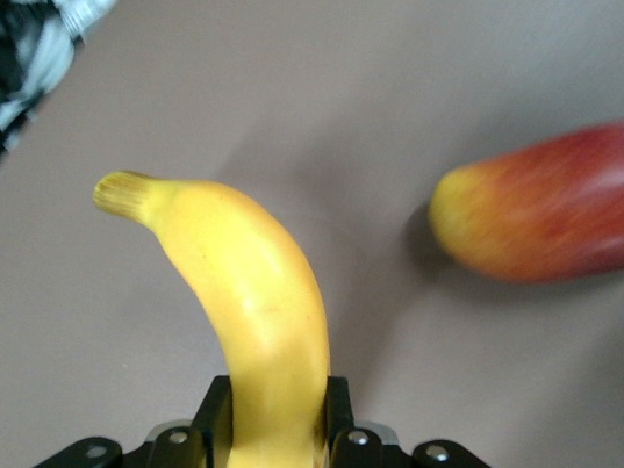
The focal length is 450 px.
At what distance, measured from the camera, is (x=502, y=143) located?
0.236 m

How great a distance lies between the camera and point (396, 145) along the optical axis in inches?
9.66

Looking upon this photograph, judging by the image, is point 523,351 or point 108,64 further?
point 108,64

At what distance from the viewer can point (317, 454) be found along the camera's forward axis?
148mm

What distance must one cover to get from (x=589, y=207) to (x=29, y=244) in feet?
1.013

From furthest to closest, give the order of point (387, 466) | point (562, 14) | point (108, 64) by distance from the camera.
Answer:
point (108, 64) → point (562, 14) → point (387, 466)

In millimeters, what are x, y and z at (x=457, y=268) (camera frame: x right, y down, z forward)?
(78, 19, 241)

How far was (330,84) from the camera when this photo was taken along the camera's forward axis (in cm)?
25.1

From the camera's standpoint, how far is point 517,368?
23.8 centimetres

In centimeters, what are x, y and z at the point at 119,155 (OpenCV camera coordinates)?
(-11.7, -4.8, 27.2)

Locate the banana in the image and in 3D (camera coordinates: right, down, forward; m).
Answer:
[258,300], at (-0.016, 0.020, 0.136)

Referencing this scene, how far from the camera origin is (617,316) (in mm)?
229

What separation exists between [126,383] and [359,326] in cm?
14.9

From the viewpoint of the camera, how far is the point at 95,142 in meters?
0.274

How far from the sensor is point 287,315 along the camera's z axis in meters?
0.138

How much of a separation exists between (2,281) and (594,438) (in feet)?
1.183

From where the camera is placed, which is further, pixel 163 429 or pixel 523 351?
pixel 523 351

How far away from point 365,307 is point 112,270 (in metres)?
0.155
